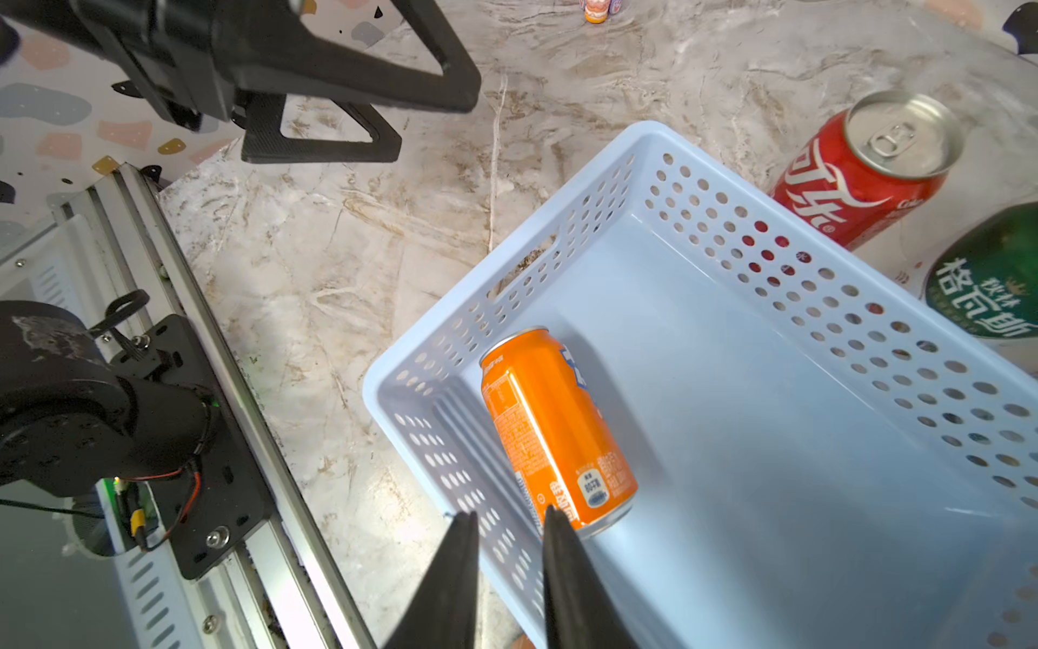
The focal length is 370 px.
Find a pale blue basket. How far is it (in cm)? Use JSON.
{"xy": [823, 431], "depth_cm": 25.0}
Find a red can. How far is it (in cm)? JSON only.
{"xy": [877, 160], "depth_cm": 19.1}
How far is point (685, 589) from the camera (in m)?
0.23
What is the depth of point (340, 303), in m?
0.33
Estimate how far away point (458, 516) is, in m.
0.09
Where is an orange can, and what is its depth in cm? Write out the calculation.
Pixel: (571, 467)
Opposite edges: (509, 455), (599, 412)
Span in the image = sqrt((599 - 509)^2 + (455 - 412)^2) = 100 px
True span: about 5.9 cm
Distance from the camera = focal length * true span / span in the image = 370 * 5.9 / 100 = 21.8 cm
